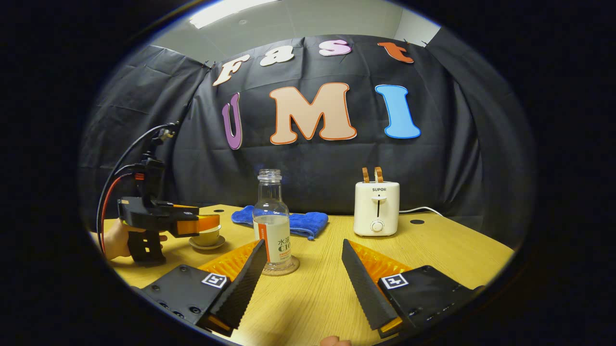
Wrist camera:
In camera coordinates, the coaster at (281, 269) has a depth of 242 millimetres.
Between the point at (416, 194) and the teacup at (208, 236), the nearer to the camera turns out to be the teacup at (208, 236).
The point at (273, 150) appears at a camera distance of 705 millimetres.
